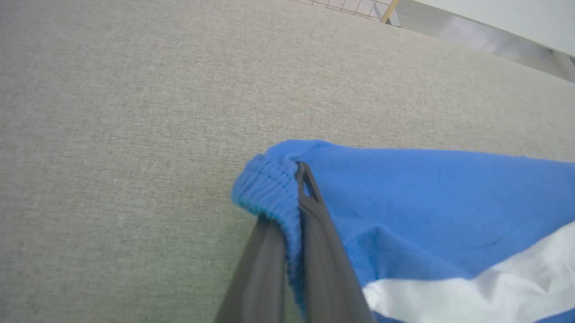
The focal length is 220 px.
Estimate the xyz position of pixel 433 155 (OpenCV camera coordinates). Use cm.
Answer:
(11.3, 0.2, 16.6)

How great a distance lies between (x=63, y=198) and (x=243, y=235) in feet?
0.351

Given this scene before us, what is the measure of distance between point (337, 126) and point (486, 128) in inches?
6.60

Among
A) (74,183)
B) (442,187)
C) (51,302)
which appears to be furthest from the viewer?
(442,187)

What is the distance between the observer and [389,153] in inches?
6.12

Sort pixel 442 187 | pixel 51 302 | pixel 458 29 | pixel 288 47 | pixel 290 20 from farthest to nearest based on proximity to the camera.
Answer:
pixel 458 29, pixel 290 20, pixel 288 47, pixel 442 187, pixel 51 302

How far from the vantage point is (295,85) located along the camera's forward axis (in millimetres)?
185

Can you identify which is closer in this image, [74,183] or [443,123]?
[74,183]

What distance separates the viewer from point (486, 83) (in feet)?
0.825

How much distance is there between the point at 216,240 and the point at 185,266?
0.021 metres

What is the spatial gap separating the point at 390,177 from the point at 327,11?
204 mm

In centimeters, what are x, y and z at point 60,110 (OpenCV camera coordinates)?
(-15.2, -2.9, 14.0)

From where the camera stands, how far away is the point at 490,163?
0.175 metres

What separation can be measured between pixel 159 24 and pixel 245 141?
13.6 centimetres

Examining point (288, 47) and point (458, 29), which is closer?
point (288, 47)

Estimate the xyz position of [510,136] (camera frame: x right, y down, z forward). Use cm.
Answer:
(23.5, -1.8, 21.9)

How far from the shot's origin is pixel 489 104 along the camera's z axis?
0.234 meters

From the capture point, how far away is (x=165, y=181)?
13.5cm

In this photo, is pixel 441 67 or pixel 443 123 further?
pixel 441 67

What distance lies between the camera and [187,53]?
0.178 metres

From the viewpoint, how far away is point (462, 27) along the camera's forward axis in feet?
2.971

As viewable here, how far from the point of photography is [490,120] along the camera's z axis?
0.222 metres

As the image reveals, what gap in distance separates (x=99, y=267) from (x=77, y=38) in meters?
0.174
